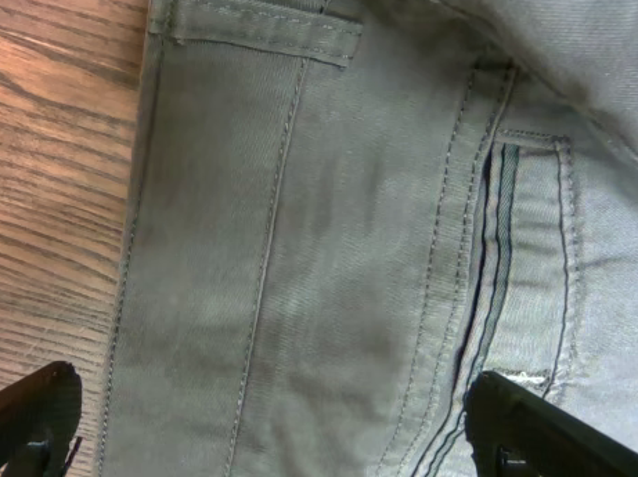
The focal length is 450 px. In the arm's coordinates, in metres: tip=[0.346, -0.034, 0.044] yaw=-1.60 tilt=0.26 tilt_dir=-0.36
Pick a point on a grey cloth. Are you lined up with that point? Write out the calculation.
Grey cloth: pixel (424, 187)
Where the gripper would land: (260, 301)
Offset right in the image ~ 0.051 m
Offset up in the image ~ 0.037 m
Image right, in the arm's axes = (cos(yaw), sin(yaw)) = (cos(-1.60), sin(-1.60)) = (-0.029, -1.000)
Image up, in the arm's axes = (-sin(yaw), cos(yaw)) = (1.000, -0.029)
Move = offset right * image right + offset up * image up = 0.051 * (-0.029, -1.000) + 0.037 * (1.000, -0.029) = (0.036, -0.052) m
Target = tip + move = (0.346, -0.034) + (0.036, -0.052) = (0.382, -0.086) m
Distance to move = sqrt(0.036**2 + (-0.052)**2) = 0.063 m
Lined up (within 0.02 m)? 0.063 >= 0.02, so no
